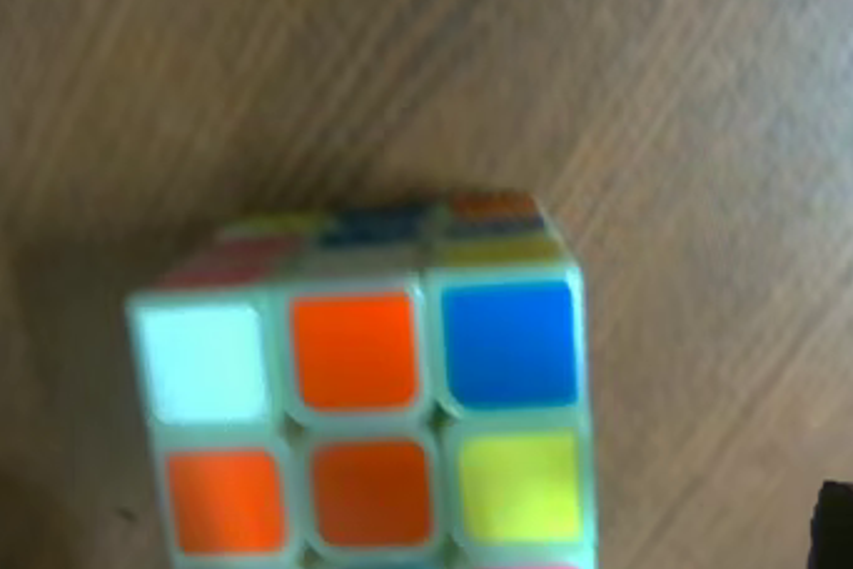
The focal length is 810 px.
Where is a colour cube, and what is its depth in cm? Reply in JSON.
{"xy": [360, 338], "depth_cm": 10.0}
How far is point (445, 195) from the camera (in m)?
0.150
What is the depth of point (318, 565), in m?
0.107
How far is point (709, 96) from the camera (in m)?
0.142
